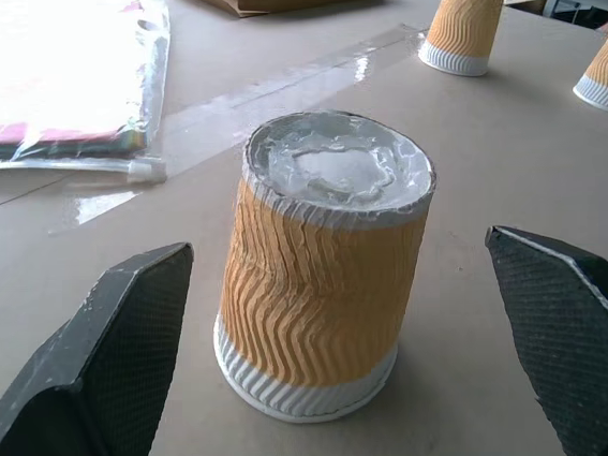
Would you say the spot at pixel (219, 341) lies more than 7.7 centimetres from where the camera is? Yes.
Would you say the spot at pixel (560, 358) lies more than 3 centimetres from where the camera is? Yes.
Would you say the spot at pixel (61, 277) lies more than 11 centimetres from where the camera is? Yes.
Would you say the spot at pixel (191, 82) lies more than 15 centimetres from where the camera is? Yes.
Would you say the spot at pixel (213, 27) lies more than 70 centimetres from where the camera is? No.
